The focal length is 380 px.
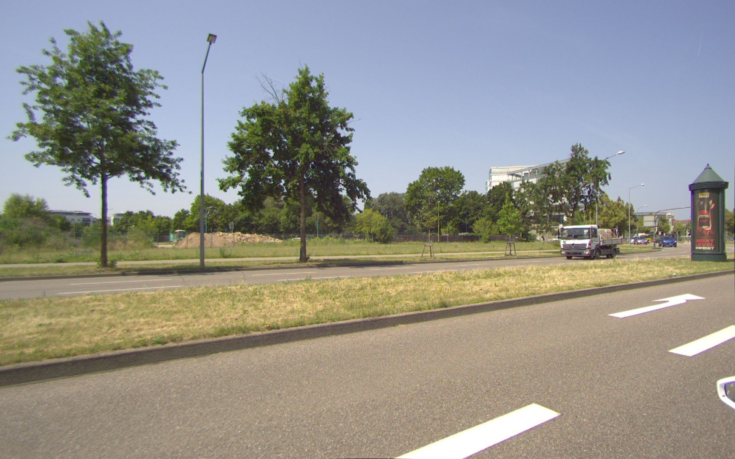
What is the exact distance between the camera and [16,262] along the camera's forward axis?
18.3 m

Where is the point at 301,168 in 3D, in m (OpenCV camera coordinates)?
(-3.90, -3.45, 21.24)

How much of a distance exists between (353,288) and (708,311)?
712 cm

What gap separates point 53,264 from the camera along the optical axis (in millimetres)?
17665

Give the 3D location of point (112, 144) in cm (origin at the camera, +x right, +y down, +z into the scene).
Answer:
(-1044, -343, 1525)

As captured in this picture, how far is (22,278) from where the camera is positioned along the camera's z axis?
1319 cm

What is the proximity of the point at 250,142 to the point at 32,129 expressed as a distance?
29.7 feet

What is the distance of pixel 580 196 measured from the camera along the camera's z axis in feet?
131

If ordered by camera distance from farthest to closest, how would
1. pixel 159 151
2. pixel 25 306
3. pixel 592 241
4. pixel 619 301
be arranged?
pixel 592 241, pixel 159 151, pixel 619 301, pixel 25 306

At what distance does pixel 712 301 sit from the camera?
8.57 m

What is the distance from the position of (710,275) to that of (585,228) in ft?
56.0

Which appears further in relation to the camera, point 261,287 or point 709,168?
point 709,168

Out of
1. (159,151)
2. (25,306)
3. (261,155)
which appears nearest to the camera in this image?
(25,306)

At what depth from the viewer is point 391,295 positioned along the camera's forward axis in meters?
7.36

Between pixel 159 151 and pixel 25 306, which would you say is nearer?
pixel 25 306

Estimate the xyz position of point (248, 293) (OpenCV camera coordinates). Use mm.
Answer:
(-2539, 1227, 7855)

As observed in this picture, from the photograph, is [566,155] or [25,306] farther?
[566,155]

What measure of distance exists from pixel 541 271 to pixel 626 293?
9.61ft

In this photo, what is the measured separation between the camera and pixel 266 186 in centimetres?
2221

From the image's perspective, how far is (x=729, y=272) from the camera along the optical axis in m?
15.0

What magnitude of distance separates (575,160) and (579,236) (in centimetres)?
1239

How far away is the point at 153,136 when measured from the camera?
17.0 meters

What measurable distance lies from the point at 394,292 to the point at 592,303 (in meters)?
4.25
